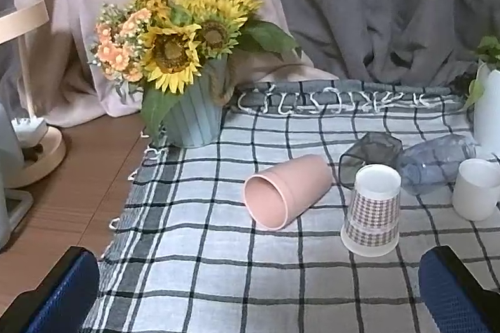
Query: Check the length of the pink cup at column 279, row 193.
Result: approximately 12.0 centimeters
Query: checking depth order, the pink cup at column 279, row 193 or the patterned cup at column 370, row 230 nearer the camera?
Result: the patterned cup
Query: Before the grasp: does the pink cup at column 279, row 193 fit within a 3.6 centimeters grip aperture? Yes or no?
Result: no
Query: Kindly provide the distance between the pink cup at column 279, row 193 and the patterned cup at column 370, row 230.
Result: approximately 12.4 centimeters
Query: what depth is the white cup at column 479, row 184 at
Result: approximately 44.3 centimeters
